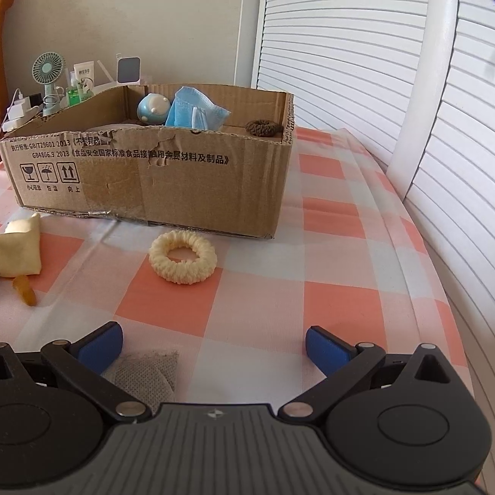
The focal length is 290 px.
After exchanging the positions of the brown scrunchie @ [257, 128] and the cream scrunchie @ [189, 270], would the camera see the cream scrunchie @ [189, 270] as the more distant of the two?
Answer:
yes
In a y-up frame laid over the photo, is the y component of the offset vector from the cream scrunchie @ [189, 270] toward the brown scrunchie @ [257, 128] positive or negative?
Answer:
positive
